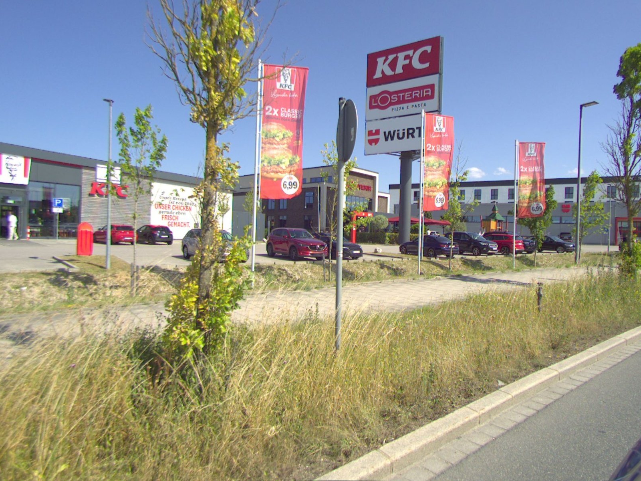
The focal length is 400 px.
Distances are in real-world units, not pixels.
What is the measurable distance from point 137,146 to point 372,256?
16.3 m

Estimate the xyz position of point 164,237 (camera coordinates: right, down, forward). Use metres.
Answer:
(-11.77, -0.20, 30.71)

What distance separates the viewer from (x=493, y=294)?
8.10 m

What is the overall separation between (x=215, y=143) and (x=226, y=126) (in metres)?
0.19

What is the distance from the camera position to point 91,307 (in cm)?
667

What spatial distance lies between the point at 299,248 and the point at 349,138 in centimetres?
1643

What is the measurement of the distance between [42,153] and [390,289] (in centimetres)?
3058

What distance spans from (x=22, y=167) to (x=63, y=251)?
1190cm

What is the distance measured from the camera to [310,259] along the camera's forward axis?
21303 mm

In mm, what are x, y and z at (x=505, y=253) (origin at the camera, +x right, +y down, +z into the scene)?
(13362, 922, 28150)

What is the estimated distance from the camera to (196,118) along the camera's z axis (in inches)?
131

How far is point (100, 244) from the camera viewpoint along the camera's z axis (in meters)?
28.2

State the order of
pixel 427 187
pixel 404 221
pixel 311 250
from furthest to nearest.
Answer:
pixel 404 221 → pixel 311 250 → pixel 427 187

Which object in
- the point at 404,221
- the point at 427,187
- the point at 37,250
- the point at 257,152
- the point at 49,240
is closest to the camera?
the point at 257,152

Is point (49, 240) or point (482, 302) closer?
point (482, 302)

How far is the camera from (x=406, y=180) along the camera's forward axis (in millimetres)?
40719

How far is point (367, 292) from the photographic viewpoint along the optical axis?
905cm

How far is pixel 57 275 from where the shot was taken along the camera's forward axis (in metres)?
13.2

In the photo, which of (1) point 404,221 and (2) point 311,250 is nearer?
(2) point 311,250

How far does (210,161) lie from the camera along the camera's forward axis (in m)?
3.27

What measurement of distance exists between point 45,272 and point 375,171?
47.0 metres

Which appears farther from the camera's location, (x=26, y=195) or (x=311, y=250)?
(x=26, y=195)

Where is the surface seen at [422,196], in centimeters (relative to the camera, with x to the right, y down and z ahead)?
(429, -176, 1641)
